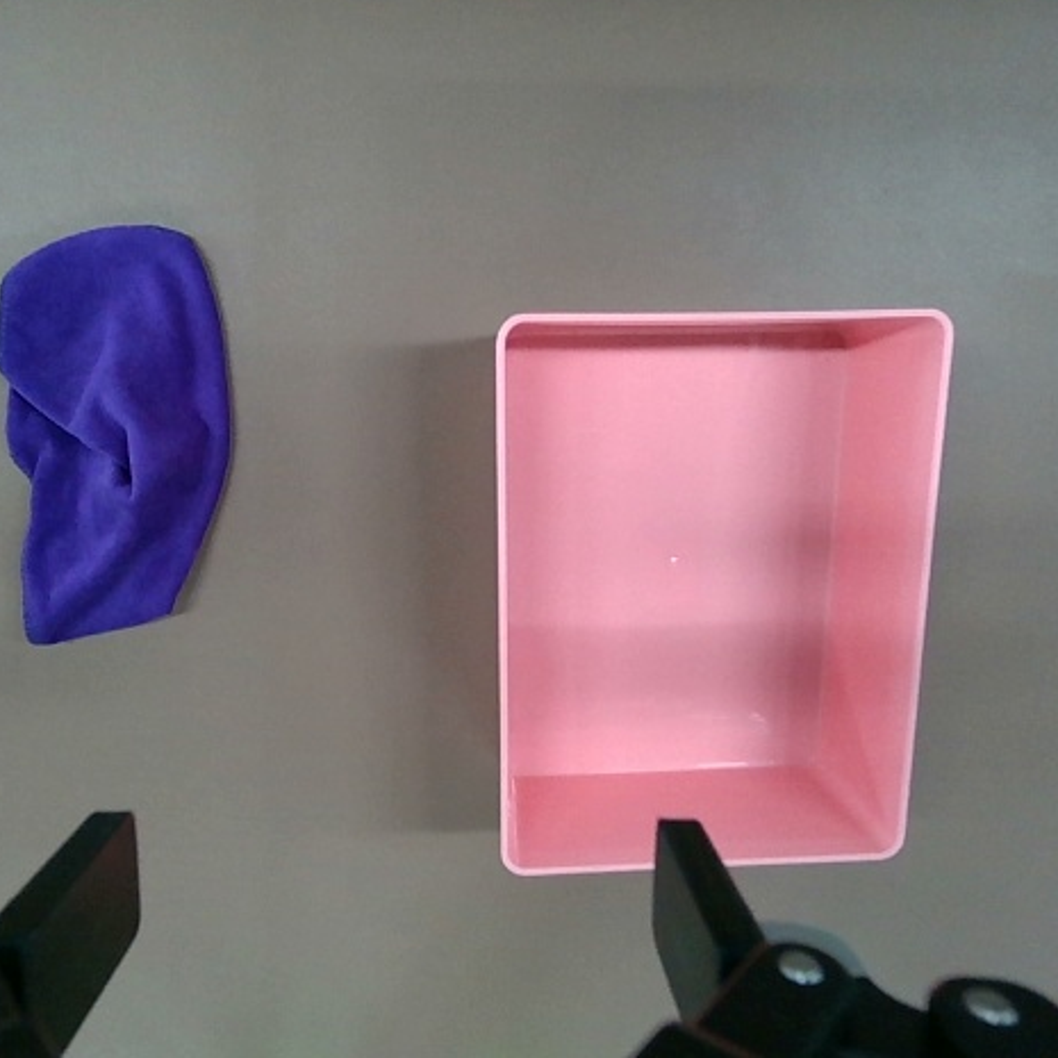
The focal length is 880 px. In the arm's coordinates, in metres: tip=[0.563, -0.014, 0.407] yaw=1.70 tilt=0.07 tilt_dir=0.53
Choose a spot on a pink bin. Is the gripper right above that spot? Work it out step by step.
Pink bin: pixel (717, 478)
Spot straight below the gripper: (423, 496)
Error right in the image ≈ 0.190 m
Error up in the image ≈ 0.010 m
Image right, in the arm's axes = (cos(yaw), sin(yaw)) = (cos(1.70), sin(1.70)) = (-0.129, 0.992)
Image up, in the arm's axes = (-sin(yaw), cos(yaw)) = (-0.992, -0.129)
Move = error right × image right + error up × image up = 0.190 × (-0.129, 0.992) + 0.010 × (-0.992, -0.129) = (-0.034, 0.187) m
Goal = tip + move = (0.563, -0.014) + (-0.034, 0.187) = (0.529, 0.173) m
Distance to move = √((-0.034)² + 0.187²) = 0.190 m
Lined up (within 0.02 m)? 0.190 ≥ 0.02, so no
